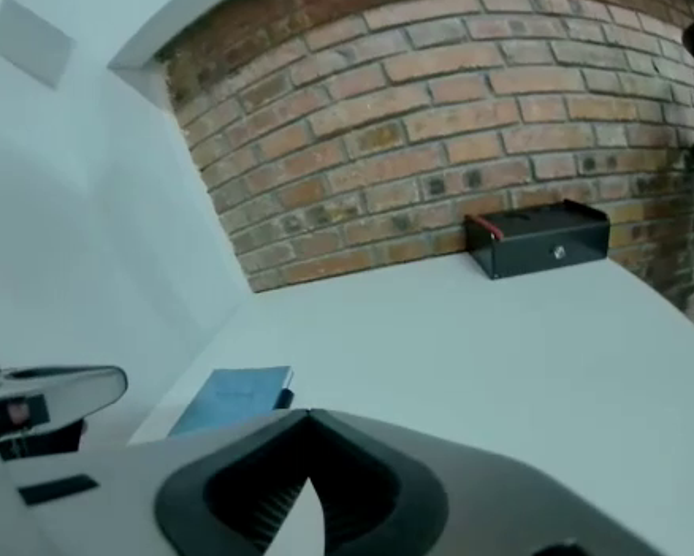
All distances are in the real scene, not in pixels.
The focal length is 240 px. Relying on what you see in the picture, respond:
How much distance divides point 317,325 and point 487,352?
260mm

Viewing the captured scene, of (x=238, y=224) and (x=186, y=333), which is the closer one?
(x=186, y=333)

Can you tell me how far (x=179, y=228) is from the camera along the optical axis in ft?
1.453

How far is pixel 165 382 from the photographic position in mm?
365

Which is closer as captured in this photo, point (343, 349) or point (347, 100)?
point (343, 349)

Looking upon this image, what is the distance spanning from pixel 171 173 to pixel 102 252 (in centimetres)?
24.5

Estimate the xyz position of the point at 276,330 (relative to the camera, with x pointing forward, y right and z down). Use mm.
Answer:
(423, -130, 97)

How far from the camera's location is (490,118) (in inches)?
15.65

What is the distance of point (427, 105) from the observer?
1.332 feet

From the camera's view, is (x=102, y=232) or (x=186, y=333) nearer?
(x=102, y=232)

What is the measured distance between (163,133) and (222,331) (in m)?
0.487

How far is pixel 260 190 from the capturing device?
51.2cm

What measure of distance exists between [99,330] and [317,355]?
1.247 ft

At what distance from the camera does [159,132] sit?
40.7 centimetres

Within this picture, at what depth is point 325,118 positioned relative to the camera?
1.431 feet

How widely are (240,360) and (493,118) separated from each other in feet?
2.130

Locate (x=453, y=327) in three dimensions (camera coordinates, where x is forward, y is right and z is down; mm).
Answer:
(313, 146, 65)

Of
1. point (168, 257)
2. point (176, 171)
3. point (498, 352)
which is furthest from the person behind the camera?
point (176, 171)

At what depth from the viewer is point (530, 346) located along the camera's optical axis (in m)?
0.244

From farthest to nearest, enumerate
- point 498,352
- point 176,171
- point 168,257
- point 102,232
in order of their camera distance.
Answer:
point 176,171, point 168,257, point 102,232, point 498,352

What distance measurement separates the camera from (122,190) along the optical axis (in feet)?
1.064

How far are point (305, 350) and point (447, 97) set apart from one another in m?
0.525

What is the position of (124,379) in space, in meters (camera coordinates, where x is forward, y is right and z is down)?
(0.120, -0.159, 0.072)
